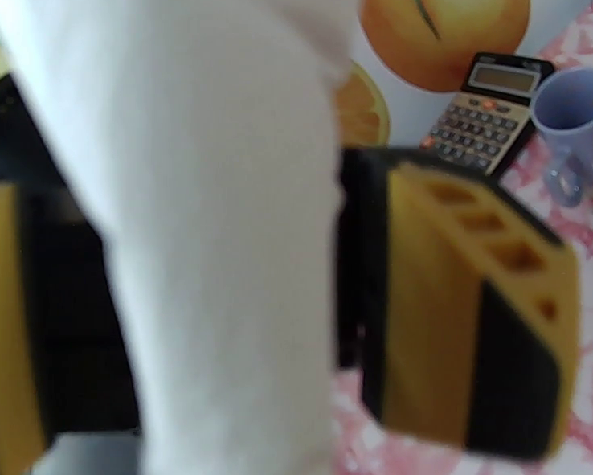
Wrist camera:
1. What depth would a depth sensor at the camera report for the point at (397, 61)?
(A) 117 cm
(B) 68 cm
(B)
2. between the point at (558, 268) and the point at (359, 226) which is further from camera
(A) the point at (359, 226)
(B) the point at (558, 268)
(A)
3. depth from camera for the point at (496, 284)
(A) 2 cm
(B) 7 cm
(C) 4 cm
(D) 1 cm
(B)
4. If I drew a straight line from the point at (484, 30) to the point at (558, 268), how long would it be?
(A) 71 cm
(B) 148 cm
(C) 34 cm
(D) 16 cm
(A)
5. nearer the camera? the point at (91, 412) or the point at (484, 30)
(A) the point at (484, 30)
(B) the point at (91, 412)
(B)
6. How far off is the point at (583, 162) from whoever took this picture?
(A) 23 cm
(B) 40 cm
(B)
